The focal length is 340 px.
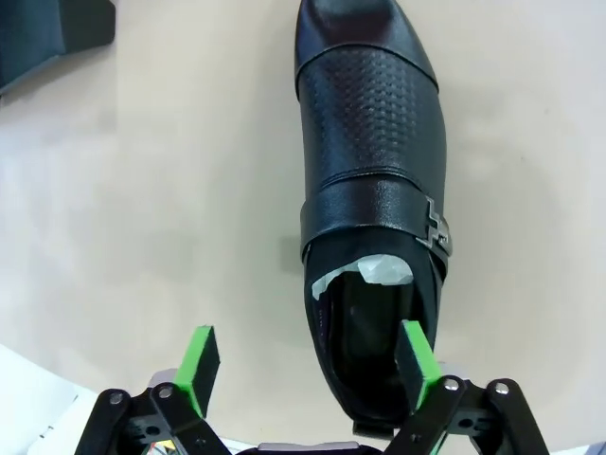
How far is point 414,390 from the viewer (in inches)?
4.08

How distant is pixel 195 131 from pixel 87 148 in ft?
0.409

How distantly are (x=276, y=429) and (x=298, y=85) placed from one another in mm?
314

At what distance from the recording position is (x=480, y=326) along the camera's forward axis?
23.3cm

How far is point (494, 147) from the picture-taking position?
7.78 inches

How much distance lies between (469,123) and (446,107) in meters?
0.018

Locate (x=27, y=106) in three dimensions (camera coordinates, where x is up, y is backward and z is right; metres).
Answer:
(0.145, -0.278, -0.312)

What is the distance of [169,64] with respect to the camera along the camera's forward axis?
0.232 meters

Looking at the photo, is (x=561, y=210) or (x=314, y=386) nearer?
(x=561, y=210)

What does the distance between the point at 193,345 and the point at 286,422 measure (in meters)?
0.240

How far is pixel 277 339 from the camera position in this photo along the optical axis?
27.7cm

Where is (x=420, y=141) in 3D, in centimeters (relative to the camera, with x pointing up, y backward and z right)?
(4.5, -15.5, 5.7)

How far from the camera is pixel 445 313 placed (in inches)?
9.33

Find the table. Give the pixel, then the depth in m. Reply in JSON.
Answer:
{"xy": [169, 208], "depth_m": 0.266}

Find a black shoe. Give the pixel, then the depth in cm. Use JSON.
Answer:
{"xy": [371, 189], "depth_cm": 14.3}

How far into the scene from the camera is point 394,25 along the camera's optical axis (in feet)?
0.532

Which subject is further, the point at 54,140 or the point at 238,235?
the point at 54,140

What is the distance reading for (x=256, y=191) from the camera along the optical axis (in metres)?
0.244
